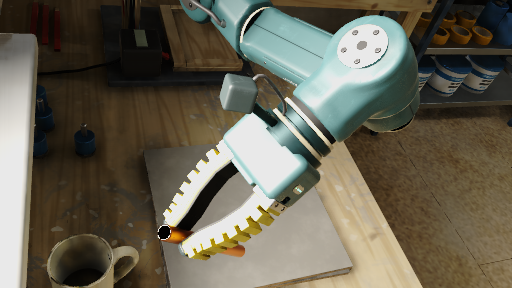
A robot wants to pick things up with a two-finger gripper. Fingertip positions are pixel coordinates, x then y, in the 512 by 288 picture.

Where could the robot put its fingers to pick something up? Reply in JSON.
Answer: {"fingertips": [[67, 138], [101, 136]]}

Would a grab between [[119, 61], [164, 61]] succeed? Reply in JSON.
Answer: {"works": true}

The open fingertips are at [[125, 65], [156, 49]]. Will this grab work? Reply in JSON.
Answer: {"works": false, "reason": "finger_hits_object"}

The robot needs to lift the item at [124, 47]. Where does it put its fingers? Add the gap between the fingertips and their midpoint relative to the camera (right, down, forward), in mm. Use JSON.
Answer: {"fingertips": [[119, 59], [162, 54]], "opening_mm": 90, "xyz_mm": [-239, -182, 934]}

